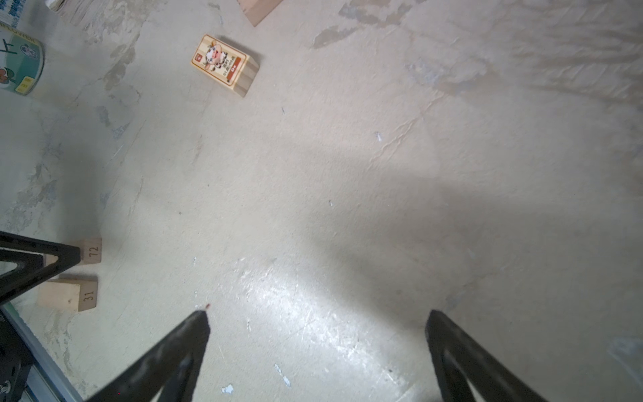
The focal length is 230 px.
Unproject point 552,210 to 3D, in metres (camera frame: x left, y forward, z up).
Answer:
(-0.123, 0.118, -0.006)

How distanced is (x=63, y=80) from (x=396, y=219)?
17.83 inches

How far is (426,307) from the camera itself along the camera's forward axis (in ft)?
0.437

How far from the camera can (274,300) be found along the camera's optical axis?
16.6cm

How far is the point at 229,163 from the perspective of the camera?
19.3 cm

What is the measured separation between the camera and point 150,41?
0.815 feet

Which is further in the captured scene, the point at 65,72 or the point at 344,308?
the point at 65,72

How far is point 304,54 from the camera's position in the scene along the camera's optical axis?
179mm

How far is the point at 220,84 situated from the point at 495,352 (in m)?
0.267

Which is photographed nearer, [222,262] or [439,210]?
[439,210]

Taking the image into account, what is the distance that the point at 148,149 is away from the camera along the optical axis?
23.1cm

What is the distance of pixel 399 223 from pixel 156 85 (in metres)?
0.270

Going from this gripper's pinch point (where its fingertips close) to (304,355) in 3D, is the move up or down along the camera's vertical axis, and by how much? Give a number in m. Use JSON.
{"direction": "down", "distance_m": 0.050}

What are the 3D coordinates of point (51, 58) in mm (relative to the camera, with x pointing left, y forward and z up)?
(381, 322, 186)

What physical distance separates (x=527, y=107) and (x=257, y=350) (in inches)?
8.91

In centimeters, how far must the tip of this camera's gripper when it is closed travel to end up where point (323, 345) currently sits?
7.0

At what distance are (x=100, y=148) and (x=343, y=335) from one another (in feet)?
1.049

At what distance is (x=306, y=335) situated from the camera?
155 millimetres

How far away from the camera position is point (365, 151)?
15.5 cm

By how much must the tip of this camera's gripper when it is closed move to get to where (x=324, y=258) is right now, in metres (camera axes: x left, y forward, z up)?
(-0.005, 0.062, 0.011)

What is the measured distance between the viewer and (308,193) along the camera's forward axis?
166mm

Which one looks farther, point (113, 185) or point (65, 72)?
point (65, 72)

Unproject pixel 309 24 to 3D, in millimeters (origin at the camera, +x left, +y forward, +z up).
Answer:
(7, 181, 130)

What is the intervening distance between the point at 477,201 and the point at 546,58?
8.3cm

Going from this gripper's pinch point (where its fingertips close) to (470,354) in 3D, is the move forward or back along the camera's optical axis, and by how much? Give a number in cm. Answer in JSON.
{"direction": "back", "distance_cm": 2.4}

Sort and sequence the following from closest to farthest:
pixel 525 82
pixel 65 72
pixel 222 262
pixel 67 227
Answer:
pixel 525 82 < pixel 222 262 < pixel 67 227 < pixel 65 72

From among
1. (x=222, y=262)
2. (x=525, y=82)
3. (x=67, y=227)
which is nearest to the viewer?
(x=525, y=82)
